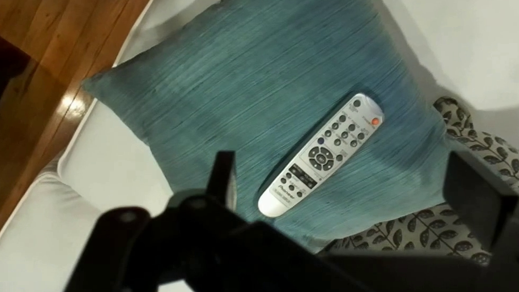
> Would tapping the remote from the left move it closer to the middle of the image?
no
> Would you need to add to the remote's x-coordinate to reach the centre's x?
no
